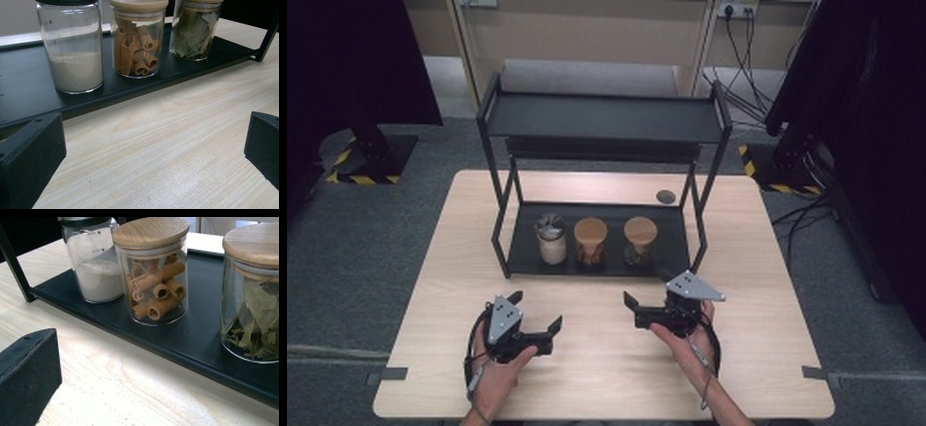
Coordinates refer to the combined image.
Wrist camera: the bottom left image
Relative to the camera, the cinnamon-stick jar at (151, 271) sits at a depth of 8.0in.
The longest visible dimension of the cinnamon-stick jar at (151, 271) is 3.8in.
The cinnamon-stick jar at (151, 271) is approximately 2.2in in width.
